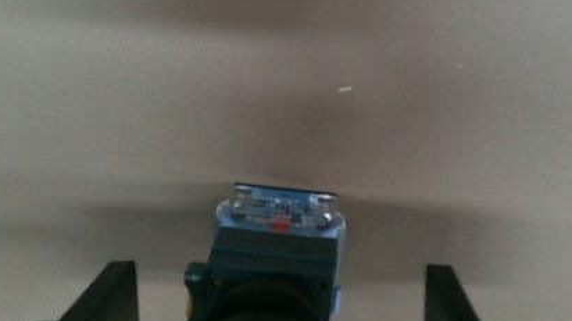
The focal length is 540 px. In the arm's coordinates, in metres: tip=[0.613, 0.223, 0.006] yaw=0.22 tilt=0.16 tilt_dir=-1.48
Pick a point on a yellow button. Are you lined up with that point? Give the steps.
Yellow button: pixel (275, 270)
Going straight down, the gripper lands at: (288, 261)
Error right in the image ≈ 0.000 m
Error up in the image ≈ 0.024 m
Image right, in the arm's axes = (cos(yaw), sin(yaw)) = (cos(0.22), sin(0.22)) = (0.976, 0.218)
Image up, in the arm's axes = (-sin(yaw), cos(yaw)) = (-0.218, 0.976)
Move = error right × image right + error up × image up = 0.000 × (0.976, 0.218) + 0.024 × (-0.218, 0.976) = (-0.005, 0.023) m
Target = tip + move = (0.613, 0.223) + (-0.005, 0.023) = (0.608, 0.246) m
Distance to move = √((-0.005)² + 0.023²) = 0.024 m
Lined up (within 0.02 m)? 0.024 ≥ 0.02, so no
